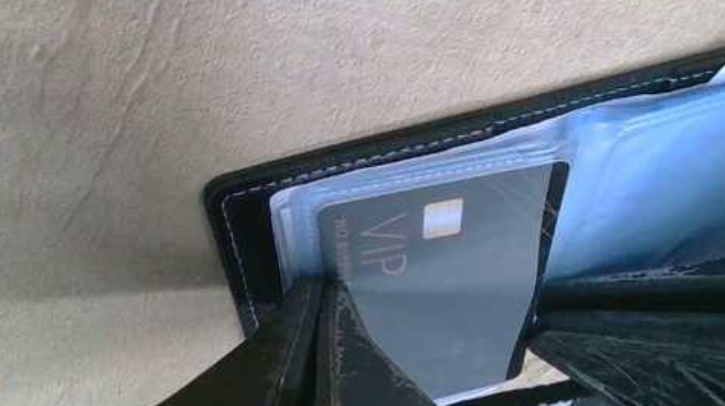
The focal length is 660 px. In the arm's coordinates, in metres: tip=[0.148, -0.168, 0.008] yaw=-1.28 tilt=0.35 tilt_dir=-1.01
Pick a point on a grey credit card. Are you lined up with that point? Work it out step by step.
Grey credit card: at (437, 247)
Where the gripper would land: (313, 273)
Offset right in the picture ≈ 0.027 m
Offset up in the picture ≈ 0.009 m
Picture right, in the arm's axes = (cos(yaw), sin(yaw)) = (cos(-1.28), sin(-1.28)) = (0.287, -0.958)
Picture up, in the arm's axes = (-sin(yaw), cos(yaw)) = (0.958, 0.287)
Move = offset right · picture right + offset up · picture up = 0.027 · (0.287, -0.958) + 0.009 · (0.958, 0.287) = (0.016, -0.023) m
Goal = tip + move = (0.148, -0.168) + (0.016, -0.023) = (0.164, -0.191) m
Length of the move = √(0.016² + (-0.023)²) = 0.028 m
Lined up (within 0.02 m)? 0.028 ≥ 0.02, so no
